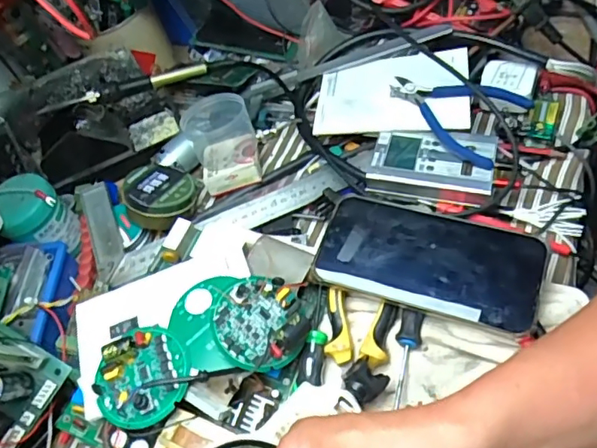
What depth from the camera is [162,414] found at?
375mm

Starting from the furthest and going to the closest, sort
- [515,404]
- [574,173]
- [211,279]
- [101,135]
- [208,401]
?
[101,135]
[574,173]
[211,279]
[208,401]
[515,404]

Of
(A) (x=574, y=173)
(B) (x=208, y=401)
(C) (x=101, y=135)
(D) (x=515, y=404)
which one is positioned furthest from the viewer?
(C) (x=101, y=135)

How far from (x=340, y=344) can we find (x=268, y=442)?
0.285 feet

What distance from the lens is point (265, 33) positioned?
59.4cm

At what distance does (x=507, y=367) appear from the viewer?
0.985 feet

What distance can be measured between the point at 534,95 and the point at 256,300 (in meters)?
0.35

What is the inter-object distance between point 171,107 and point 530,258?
0.42m

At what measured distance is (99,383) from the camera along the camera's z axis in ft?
1.26

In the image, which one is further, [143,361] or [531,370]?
[143,361]

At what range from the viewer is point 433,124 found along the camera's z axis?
0.48m

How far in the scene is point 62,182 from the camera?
57.4 centimetres

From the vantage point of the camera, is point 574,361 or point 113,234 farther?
point 113,234

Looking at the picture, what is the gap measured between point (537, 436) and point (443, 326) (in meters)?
0.12

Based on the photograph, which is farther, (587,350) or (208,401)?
(208,401)

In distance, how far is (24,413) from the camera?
40.2 cm

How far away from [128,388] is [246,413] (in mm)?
86

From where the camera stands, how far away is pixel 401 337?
0.40 metres

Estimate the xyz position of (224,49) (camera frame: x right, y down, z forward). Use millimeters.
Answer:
(-82, -195, 606)

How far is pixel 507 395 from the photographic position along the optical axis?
0.28 metres

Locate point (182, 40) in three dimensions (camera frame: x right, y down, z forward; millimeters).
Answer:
(-143, -226, 671)

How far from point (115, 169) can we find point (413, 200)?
12.61 inches

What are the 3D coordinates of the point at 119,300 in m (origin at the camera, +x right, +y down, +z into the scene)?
(-0.143, 0.061, 0.433)
